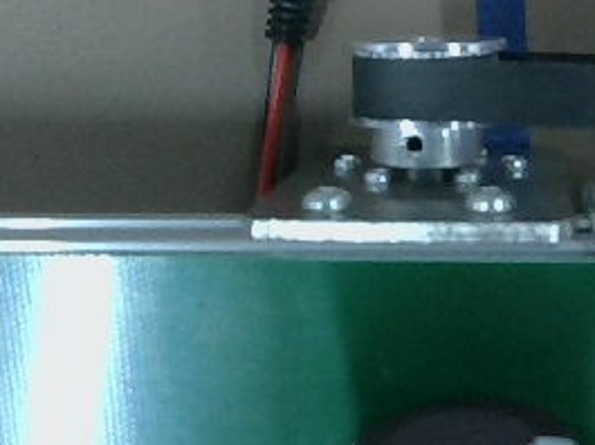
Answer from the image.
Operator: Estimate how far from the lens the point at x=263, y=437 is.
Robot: The depth is 15.9 centimeters.
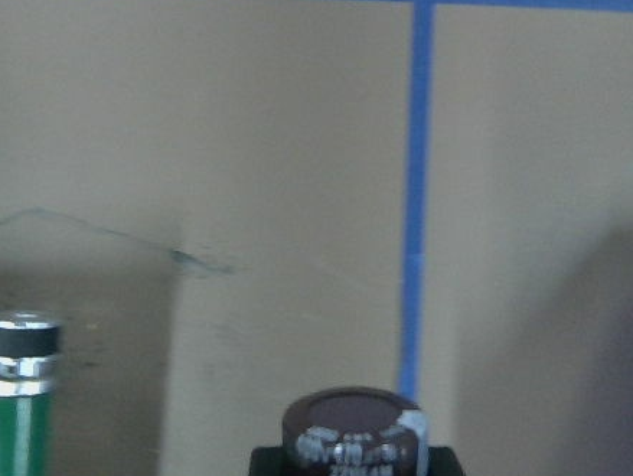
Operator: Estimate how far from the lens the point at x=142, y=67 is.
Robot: The depth is 29.3 centimeters.
